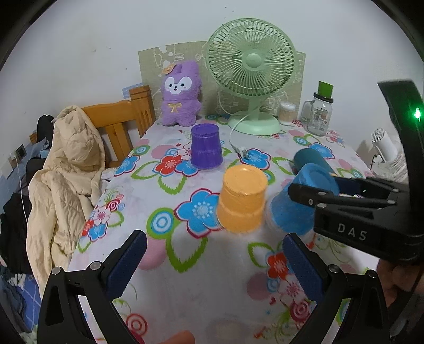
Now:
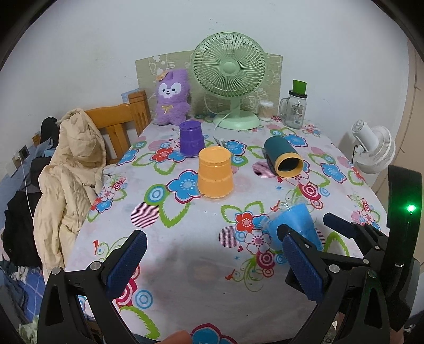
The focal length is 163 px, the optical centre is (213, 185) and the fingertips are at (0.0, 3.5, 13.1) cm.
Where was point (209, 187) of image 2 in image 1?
[235, 222]
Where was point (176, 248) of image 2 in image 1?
[191, 301]
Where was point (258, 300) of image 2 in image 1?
out of view
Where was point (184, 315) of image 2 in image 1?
out of view
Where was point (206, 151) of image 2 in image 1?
[232, 173]
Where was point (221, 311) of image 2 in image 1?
out of view
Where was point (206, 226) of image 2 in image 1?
[230, 272]
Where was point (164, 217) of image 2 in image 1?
[174, 257]
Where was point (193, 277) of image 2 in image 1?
[215, 337]
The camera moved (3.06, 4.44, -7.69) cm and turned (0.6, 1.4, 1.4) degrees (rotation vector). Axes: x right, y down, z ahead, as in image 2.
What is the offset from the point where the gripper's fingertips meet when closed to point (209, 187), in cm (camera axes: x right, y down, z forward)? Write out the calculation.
In image 1: (235, 222)
Lens distortion: small
With the camera's turn undone = (235, 222) rotated by (-0.6, -1.4, -1.4) degrees = (232, 223)
Shift in y = 223 - 187 = 36 px
Pixels from centre = 223 - 185 = 38 px
Depth = (focal length * move down - pixels from centre * move ahead) / shift = (163 * 4.44 - 38 * (-7.69)) / 36 = (723.72 - (-292.22)) / 36 = 1015.94 / 36 = 28.2 cm
Right of the camera: about -0.7 cm
Down from the camera: about 0.5 cm
Offset = (right, down, depth) - fingertips = (-0.7, 0.5, 28.2) - (0.0, 3.5, 13.1) = (-0.7, -3.0, 15.1) cm
Is that point where the fingertips would close? no
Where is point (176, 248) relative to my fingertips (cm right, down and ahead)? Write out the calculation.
In image 1: (191, 301)
Lens distortion: too large to triangulate
Depth by eye: about 23.0 cm
Right of the camera: about -5.6 cm
Down from the camera: about 9.6 cm
Offset = (right, down, depth) - fingertips = (-5.6, 9.6, 23.0) - (0.0, 3.5, 13.1) = (-5.6, 6.1, 9.9) cm
Is that point where the fingertips would close? no
